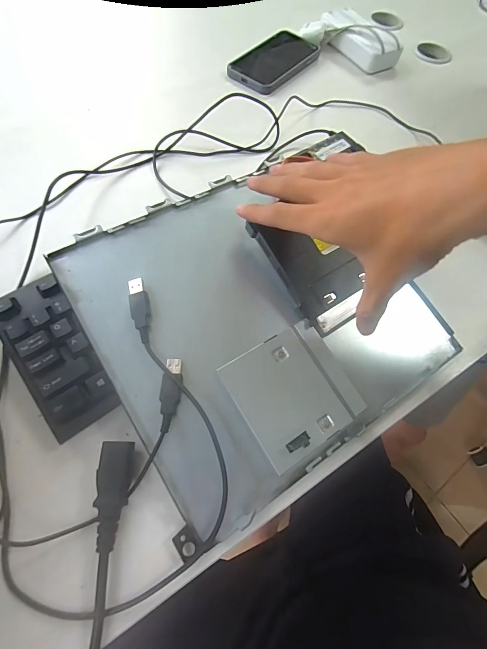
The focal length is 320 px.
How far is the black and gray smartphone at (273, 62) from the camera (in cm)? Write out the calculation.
Opposite edges: (241, 84), (307, 40)
Real span across the view ≈ 12.6 cm
Span in pixels = √((307 - 241)² + (84 - 40)²) = 79 px
Distance from the camera = focal length · real span / span in pixels = 320 · 12.6 / 79 = 51.0 cm
